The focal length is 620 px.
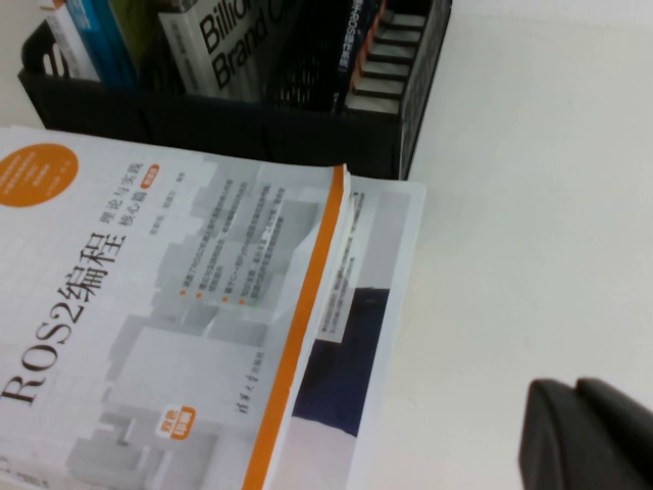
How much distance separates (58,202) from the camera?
346mm

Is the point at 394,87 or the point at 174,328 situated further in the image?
the point at 394,87

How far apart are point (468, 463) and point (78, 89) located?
0.32m

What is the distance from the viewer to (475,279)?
1.299ft

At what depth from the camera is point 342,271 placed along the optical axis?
34.7cm

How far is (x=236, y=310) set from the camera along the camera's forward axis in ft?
0.98

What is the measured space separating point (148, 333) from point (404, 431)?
14.7 cm

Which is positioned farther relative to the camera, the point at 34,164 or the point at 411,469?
the point at 34,164

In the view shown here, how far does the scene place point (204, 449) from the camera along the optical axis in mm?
259

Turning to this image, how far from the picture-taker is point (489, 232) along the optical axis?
418mm

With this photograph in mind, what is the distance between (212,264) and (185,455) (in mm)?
98

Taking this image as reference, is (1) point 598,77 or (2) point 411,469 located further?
(1) point 598,77

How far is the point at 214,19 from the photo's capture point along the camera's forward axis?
416 mm

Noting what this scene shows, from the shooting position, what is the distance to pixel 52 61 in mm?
425

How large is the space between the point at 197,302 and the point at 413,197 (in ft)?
0.49

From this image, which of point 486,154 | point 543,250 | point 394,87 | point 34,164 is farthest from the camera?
point 394,87

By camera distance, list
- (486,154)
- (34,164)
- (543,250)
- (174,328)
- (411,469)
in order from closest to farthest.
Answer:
(174,328), (411,469), (34,164), (543,250), (486,154)

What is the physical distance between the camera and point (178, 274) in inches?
12.37

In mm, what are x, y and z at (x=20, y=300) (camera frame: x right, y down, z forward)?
(-149, 21, 308)

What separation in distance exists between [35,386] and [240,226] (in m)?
0.12

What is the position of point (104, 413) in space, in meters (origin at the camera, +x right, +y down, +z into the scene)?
(-0.095, 0.067, 0.271)

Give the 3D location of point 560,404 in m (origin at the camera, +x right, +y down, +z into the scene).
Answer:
(0.039, 0.024, 0.103)
